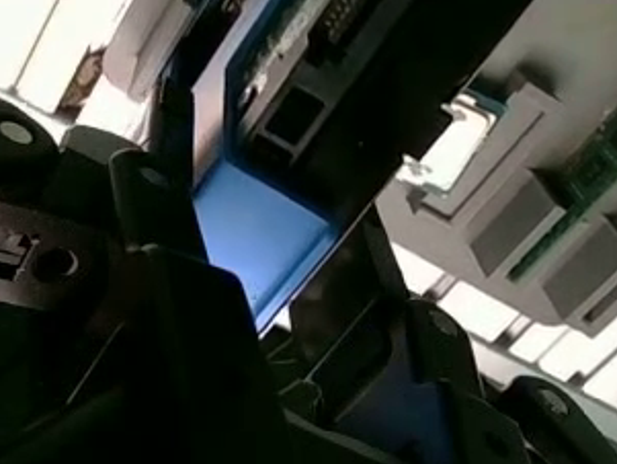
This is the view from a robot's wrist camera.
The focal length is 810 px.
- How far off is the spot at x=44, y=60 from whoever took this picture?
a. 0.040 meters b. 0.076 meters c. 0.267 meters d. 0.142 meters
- c
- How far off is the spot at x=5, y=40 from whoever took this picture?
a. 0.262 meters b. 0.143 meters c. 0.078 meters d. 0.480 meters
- a
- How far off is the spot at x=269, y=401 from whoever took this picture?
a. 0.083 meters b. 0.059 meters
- a
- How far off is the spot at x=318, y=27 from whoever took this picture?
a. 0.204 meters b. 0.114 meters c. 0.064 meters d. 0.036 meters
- b
